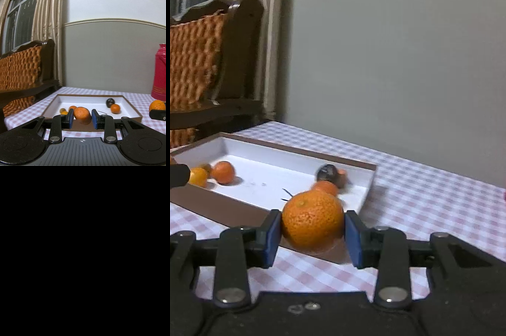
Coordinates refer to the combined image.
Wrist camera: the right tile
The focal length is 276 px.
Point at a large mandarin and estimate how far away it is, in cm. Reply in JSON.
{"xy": [312, 221], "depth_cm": 12.7}
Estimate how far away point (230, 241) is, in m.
0.085
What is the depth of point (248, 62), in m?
0.833
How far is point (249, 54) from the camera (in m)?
0.825
